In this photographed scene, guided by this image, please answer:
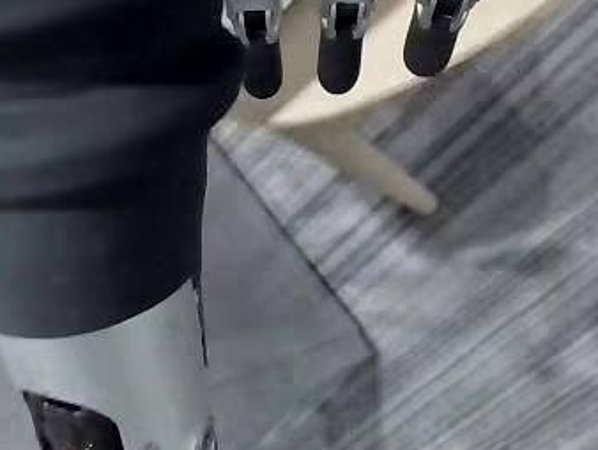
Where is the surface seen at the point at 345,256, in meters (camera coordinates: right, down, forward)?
(0.058, 0.038, 0.669)

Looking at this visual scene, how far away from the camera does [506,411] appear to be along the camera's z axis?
587mm

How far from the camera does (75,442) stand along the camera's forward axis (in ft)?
0.21

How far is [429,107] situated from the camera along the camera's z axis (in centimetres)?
63.2

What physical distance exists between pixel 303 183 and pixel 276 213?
5.5 centimetres

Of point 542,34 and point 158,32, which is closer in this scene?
point 158,32

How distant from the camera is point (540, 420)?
574 millimetres

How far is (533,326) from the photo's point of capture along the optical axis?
579 millimetres

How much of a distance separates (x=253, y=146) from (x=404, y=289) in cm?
27.7

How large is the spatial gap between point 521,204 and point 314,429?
36.9cm

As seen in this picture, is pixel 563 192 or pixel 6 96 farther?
pixel 563 192

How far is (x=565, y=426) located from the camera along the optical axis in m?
0.56

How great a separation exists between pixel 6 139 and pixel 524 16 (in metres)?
0.20

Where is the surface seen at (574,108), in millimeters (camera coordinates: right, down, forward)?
(290, -123, 569)

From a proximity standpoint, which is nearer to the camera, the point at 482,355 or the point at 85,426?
the point at 85,426

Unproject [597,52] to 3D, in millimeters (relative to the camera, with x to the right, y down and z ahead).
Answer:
(311, -181, 562)

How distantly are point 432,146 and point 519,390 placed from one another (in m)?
0.28

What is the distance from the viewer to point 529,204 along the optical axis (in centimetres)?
58.4

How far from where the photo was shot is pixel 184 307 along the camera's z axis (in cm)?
6.8

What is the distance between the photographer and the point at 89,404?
0.208ft

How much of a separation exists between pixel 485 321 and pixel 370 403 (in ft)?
0.55
